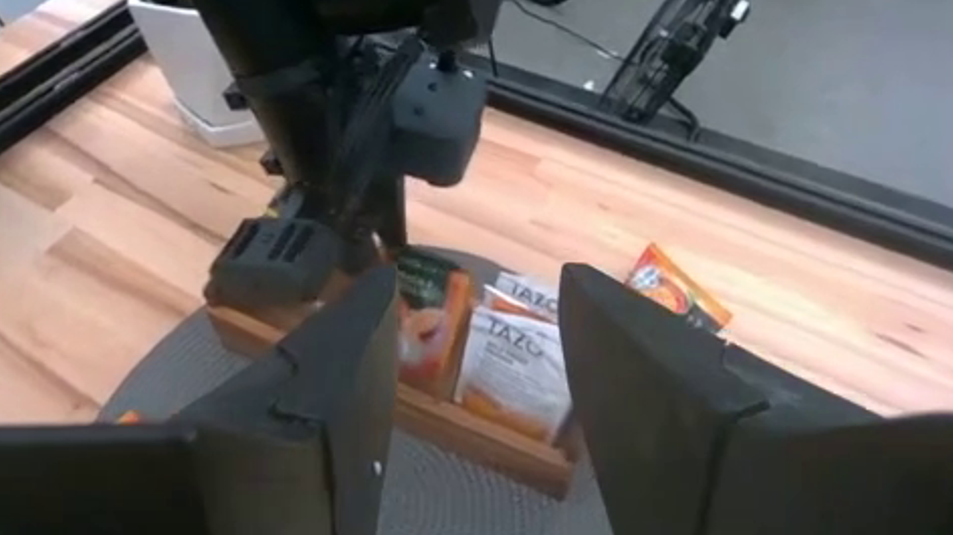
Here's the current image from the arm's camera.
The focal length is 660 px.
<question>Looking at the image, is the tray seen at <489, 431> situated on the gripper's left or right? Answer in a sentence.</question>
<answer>The answer is right.</answer>
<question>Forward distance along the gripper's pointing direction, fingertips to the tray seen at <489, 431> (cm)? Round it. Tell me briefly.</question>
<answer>Close to 19 centimeters.</answer>
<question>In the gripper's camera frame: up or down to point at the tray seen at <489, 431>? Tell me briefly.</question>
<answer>Down, toward the tray seen at <489, 431>.</answer>
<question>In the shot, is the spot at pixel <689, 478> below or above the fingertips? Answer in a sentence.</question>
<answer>In the shot, the spot at pixel <689, 478> is below the fingertips.</answer>
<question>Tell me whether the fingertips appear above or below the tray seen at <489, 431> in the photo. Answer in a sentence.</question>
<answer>In the photo, the fingertips are above the tray seen at <489, 431>.</answer>
